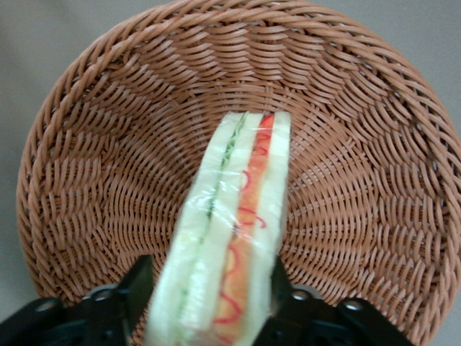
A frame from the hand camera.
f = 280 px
> Looking at the wrist camera feed, what's the up/down separation between the basket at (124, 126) and the gripper's pointing line?
[A] down: 8.1 centimetres
[B] up: 8.1 centimetres
[B]
> After a 5 centimetres push forward along its pointing axis, is the end effector still shy of the basket?
[A] Yes
[B] No
[A]
> Is the basket located on the left relative to the gripper in this image?
[A] Yes
[B] No
[A]
